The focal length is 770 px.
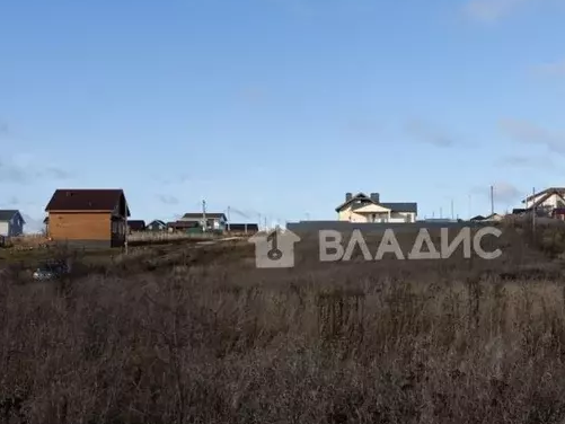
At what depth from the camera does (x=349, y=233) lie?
57.6 m

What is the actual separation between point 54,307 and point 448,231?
1862 inches

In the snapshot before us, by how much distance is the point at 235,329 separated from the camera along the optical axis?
8057 millimetres

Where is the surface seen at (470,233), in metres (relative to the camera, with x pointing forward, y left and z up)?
(53.19, -13.23, -1.55)

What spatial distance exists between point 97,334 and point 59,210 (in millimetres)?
71860

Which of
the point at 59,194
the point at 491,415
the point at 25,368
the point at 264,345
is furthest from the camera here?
the point at 59,194

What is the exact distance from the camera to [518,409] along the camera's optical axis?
4323 mm

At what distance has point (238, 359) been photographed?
6380 millimetres

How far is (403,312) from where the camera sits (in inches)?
333

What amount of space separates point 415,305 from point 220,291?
8.94 feet

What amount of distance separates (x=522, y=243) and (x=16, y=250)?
37.8 meters

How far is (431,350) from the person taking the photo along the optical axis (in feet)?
22.5

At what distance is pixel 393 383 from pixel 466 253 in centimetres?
4435

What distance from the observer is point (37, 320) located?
8.12m

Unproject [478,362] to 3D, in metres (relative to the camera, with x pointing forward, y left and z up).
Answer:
(5.73, -1.49, -1.15)

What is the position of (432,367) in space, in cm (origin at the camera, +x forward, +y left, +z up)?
(561, -111, -115)

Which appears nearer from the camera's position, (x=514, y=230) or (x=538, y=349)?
(x=538, y=349)

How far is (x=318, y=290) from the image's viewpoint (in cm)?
988

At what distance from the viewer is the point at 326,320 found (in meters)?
8.42

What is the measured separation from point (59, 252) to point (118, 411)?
48259mm

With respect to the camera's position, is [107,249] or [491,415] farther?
[107,249]

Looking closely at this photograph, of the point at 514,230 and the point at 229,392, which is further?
the point at 514,230

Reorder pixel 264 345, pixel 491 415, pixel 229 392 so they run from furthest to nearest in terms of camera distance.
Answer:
pixel 264 345, pixel 229 392, pixel 491 415
